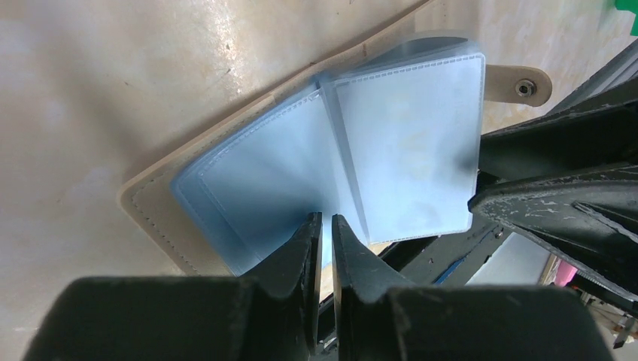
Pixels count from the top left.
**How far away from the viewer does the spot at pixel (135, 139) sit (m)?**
~0.094 m

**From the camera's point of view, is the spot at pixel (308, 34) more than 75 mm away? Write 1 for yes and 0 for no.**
1

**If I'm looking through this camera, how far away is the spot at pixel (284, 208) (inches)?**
~5.3 in

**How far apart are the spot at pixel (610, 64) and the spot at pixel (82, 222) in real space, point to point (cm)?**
~52.7 cm

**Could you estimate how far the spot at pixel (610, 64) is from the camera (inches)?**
~15.1 in

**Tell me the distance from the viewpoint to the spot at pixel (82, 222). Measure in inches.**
~3.7 in

